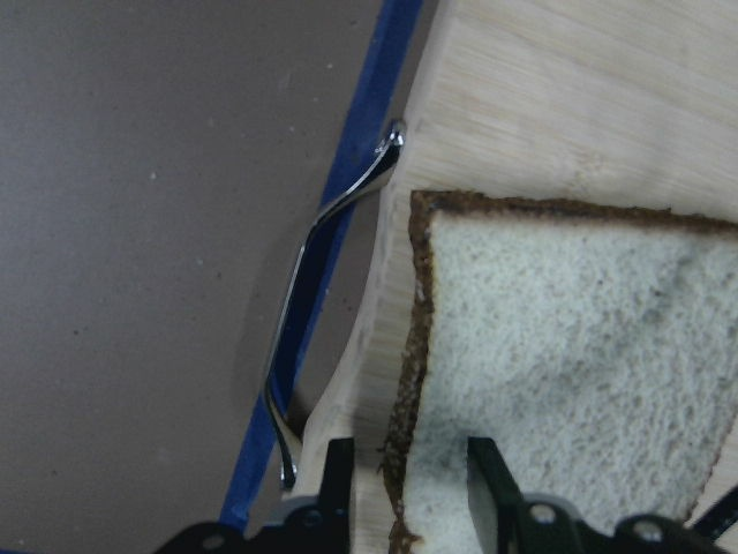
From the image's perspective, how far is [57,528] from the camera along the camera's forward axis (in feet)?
0.571

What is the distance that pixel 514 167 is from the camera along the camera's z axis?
140 mm

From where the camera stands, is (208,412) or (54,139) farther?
(208,412)

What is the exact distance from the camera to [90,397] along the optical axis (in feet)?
0.530

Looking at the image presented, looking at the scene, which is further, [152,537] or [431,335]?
[152,537]

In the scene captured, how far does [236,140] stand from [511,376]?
0.322ft

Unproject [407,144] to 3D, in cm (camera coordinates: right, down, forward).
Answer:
(0.9, -3.4, 13.6)

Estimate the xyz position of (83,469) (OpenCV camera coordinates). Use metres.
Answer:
(-0.091, 0.061, 0.169)

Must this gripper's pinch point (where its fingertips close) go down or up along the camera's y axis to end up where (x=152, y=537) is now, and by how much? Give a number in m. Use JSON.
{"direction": "down", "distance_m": 0.030}

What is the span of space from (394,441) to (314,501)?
1.61 inches

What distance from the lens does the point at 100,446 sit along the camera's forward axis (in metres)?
0.167

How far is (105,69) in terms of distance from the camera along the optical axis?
0.441ft

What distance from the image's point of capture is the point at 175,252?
0.495 feet

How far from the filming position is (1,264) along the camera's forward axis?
0.146 metres

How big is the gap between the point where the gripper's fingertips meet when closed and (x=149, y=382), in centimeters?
8.3

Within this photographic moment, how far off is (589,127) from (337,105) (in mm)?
67

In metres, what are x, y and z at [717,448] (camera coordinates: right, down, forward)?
(0.108, 0.054, 0.167)

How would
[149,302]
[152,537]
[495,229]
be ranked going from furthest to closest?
[152,537]
[149,302]
[495,229]

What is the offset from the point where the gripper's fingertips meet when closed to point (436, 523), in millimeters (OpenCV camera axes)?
(7, 15, -3)

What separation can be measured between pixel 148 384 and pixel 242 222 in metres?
0.059

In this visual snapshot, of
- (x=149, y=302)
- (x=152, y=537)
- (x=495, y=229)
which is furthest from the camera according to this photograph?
(x=152, y=537)

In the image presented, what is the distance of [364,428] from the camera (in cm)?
15.9

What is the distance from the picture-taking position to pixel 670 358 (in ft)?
0.509

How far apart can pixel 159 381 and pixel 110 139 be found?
2.81 inches

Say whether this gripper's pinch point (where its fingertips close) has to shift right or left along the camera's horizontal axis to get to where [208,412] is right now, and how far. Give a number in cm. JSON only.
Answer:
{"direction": "left", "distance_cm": 6.3}

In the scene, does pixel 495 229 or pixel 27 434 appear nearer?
pixel 495 229
